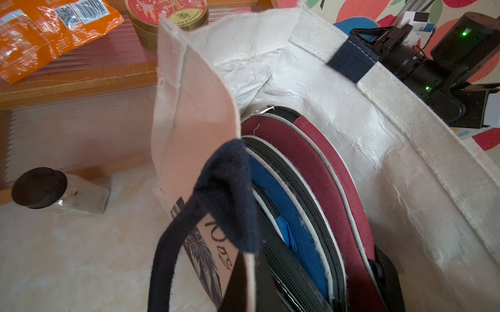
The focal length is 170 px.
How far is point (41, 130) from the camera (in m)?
0.316
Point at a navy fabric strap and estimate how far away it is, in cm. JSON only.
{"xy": [355, 59], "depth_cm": 15.3}
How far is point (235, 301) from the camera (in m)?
0.060
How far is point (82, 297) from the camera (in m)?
0.240
